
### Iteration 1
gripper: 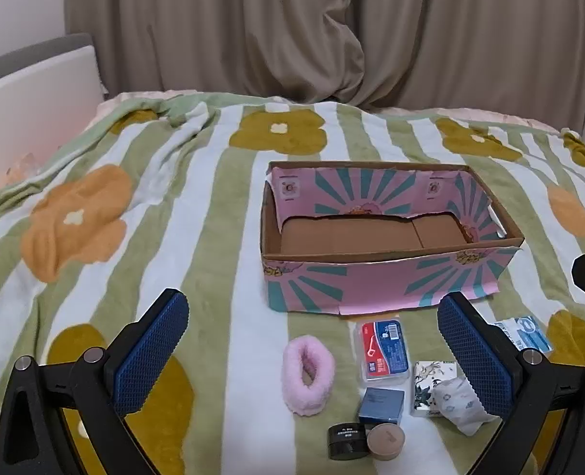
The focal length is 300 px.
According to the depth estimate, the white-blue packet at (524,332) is 0.26 m from the camera.

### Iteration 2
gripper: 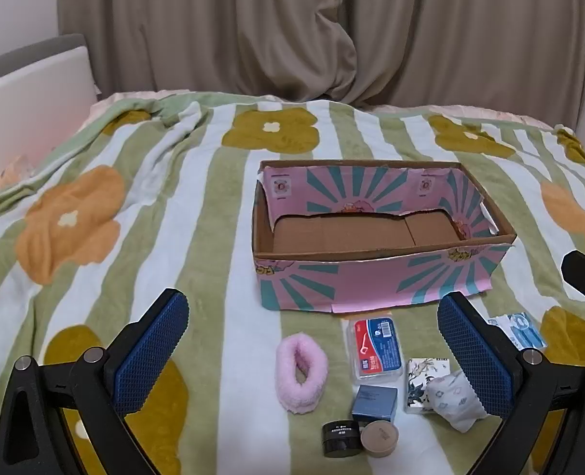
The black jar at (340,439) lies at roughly 0.22 m from the camera.
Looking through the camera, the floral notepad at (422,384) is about 0.26 m away.
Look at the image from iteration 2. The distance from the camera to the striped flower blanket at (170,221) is 0.48 m.
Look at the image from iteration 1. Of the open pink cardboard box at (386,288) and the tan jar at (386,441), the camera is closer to the tan jar.
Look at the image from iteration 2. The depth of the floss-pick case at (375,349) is 0.30 m.
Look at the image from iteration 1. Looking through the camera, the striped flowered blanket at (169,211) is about 0.50 m away.
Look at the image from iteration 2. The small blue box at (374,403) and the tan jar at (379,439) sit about 0.04 m from each other.
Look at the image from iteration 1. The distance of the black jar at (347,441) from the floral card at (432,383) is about 0.11 m.
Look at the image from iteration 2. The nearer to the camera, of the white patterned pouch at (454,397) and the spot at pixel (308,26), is the white patterned pouch at (454,397).
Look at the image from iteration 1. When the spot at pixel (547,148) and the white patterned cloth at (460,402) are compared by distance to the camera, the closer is the white patterned cloth at (460,402).
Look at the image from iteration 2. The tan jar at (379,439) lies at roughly 0.21 m from the camera.
